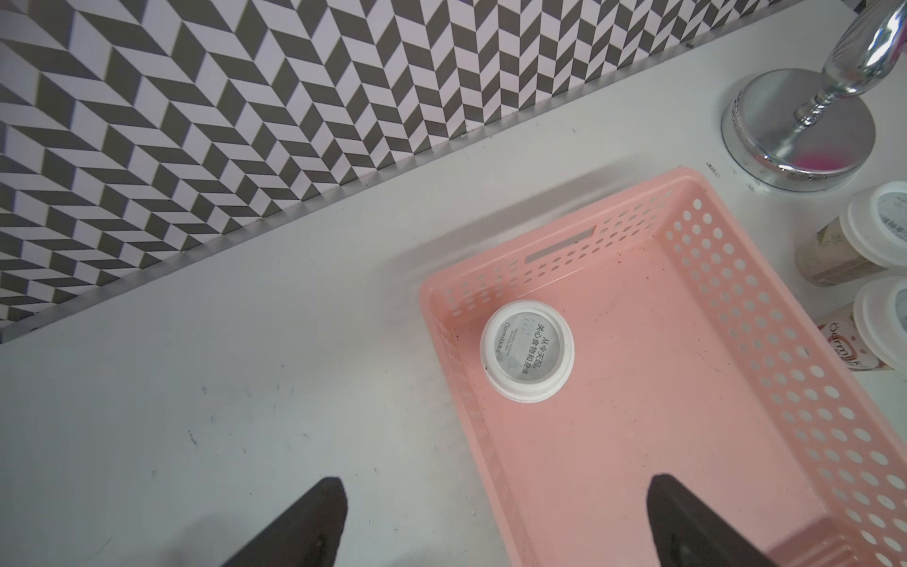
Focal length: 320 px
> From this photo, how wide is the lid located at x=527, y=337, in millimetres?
Close to 69 mm.
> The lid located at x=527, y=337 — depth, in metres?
I'd estimate 0.24 m.
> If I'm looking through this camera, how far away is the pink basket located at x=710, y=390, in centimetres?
Approximately 29 cm.
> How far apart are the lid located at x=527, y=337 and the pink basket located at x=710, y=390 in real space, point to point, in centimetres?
It's about 19 cm.
